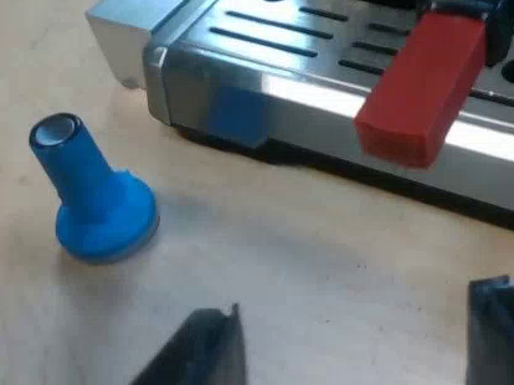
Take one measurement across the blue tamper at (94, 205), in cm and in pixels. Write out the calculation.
True size ≈ 7.4 cm
Opposite edges: (29, 139), (138, 249)
Apparent size = √((138 − 29)² + (249 − 139)²) = 155 px
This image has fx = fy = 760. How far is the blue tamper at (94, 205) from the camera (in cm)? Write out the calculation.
Depth = focal length × true size / apparent size = 760 × 7.4 / 155 = 36.3 cm
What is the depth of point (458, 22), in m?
0.216
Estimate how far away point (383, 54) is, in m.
0.365
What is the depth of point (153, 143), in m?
0.432
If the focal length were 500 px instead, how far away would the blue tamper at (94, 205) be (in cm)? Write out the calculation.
Depth = focal length × true size / apparent size = 500 × 7.4 / 155 = 23.9 cm
